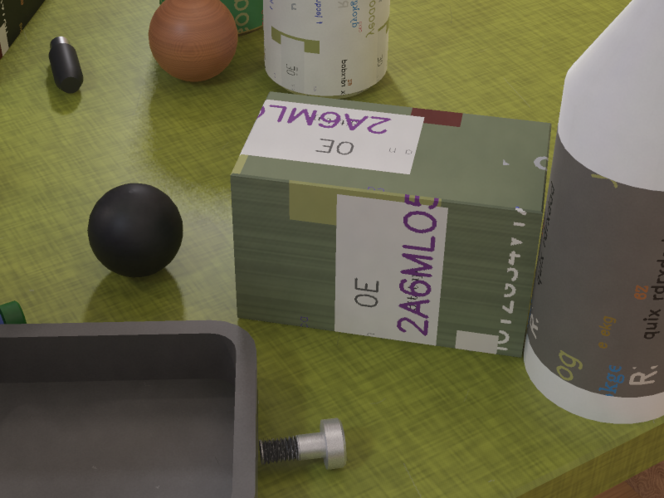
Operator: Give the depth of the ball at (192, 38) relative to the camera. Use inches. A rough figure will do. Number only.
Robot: 26
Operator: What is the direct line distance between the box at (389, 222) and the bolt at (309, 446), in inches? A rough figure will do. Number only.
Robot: 4
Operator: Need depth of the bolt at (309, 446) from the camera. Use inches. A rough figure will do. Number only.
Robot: 18
